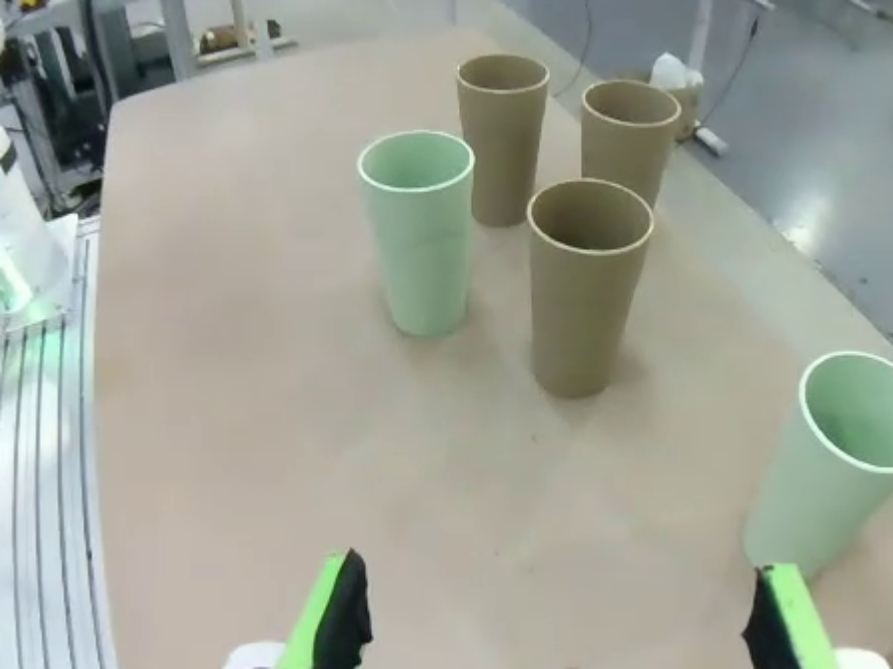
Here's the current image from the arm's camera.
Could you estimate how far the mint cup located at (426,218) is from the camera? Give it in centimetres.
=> About 51.7 cm.
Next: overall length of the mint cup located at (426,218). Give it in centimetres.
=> About 17.1 cm, I think.
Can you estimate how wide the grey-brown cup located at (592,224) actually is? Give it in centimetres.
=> Probably around 7.2 cm.
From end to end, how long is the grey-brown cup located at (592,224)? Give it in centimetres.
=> 16.8 cm or so.
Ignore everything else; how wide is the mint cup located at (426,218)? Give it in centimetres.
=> I'd estimate 7.6 cm.
